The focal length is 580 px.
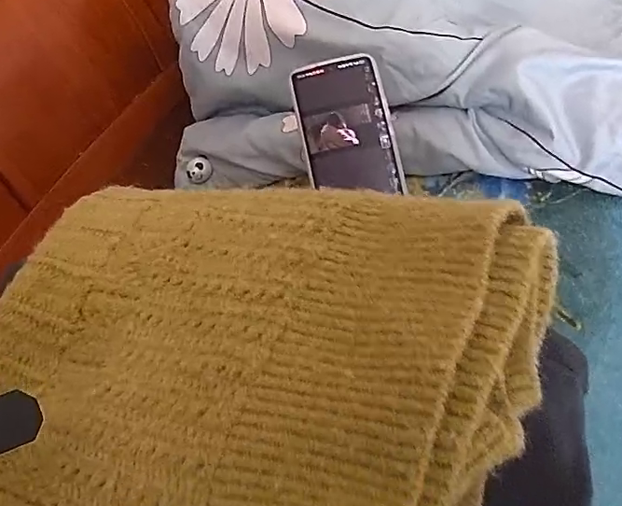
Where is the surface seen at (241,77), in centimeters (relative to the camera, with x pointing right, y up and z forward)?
(-7.1, 19.5, 60.4)

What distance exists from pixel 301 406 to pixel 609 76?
430mm

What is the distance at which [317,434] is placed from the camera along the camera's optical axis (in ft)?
0.535

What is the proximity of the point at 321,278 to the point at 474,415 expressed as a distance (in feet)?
0.259

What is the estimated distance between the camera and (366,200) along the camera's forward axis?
234 mm

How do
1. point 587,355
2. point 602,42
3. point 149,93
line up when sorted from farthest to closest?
point 149,93
point 602,42
point 587,355

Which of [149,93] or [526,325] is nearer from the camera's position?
[526,325]

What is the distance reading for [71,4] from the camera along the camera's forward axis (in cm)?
60.0

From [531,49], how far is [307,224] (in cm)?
34.9

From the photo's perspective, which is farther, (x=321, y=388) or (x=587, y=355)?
(x=587, y=355)

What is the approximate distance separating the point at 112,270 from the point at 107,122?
45.4 cm

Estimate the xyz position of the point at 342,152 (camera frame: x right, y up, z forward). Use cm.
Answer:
(2.7, 8.5, 47.9)

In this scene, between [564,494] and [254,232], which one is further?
[254,232]

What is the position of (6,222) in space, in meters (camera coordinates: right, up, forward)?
(-0.327, 0.048, 0.565)

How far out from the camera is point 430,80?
0.514 m

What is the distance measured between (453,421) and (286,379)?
57mm

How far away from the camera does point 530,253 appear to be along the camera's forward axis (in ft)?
0.614

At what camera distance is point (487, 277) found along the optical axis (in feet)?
0.599

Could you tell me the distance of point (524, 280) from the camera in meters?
0.182

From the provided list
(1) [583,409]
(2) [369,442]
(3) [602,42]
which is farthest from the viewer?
(3) [602,42]

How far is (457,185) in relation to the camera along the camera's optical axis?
539mm

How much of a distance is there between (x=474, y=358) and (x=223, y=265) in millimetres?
114

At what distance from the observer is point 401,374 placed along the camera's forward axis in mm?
164
